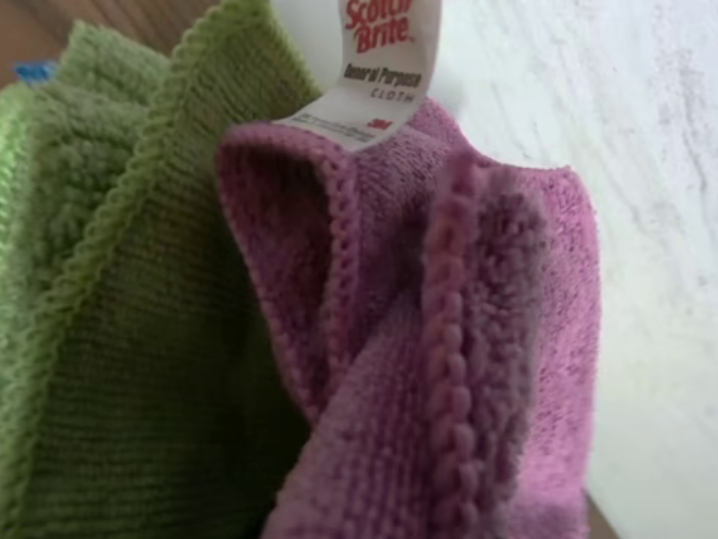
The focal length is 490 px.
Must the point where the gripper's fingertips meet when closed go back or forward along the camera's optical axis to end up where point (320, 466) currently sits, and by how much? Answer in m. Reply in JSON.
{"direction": "back", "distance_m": 0.038}

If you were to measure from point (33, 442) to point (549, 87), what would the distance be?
0.777ft

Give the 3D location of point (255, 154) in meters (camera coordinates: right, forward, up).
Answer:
(-0.018, 0.082, 0.019)

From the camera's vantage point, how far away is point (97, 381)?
7.5cm

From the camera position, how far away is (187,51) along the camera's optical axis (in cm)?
7.7

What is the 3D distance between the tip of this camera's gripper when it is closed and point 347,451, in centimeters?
4.0

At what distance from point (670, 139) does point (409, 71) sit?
0.611ft

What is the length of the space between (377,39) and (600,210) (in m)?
0.215

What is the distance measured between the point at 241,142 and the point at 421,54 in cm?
3.7

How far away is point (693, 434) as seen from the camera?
365mm

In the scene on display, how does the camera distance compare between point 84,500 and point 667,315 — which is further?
point 667,315

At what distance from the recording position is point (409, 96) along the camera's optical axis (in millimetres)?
89

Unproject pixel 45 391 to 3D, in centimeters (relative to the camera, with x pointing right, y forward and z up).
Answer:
(-4.4, 6.9, -1.7)

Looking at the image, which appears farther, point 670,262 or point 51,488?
point 670,262

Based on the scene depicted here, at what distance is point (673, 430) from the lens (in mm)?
371

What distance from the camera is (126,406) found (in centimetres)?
7.9

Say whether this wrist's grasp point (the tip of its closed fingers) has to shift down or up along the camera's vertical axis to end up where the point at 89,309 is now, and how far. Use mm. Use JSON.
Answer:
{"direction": "up", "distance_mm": 28}

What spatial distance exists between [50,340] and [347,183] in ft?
0.157

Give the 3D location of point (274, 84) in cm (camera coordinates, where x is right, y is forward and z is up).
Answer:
(-1.6, 9.3, 3.5)

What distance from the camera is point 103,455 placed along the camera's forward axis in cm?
7.7

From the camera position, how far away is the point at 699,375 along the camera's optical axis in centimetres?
31.7

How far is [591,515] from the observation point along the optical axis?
0.496 m

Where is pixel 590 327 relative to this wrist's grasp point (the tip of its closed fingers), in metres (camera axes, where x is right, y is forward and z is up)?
(0.063, 0.036, 0.018)

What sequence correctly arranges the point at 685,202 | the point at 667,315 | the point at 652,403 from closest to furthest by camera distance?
the point at 685,202 → the point at 667,315 → the point at 652,403

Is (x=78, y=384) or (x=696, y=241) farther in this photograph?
(x=696, y=241)

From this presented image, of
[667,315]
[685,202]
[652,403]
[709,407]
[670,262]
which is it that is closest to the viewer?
[685,202]

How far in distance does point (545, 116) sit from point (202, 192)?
205 millimetres
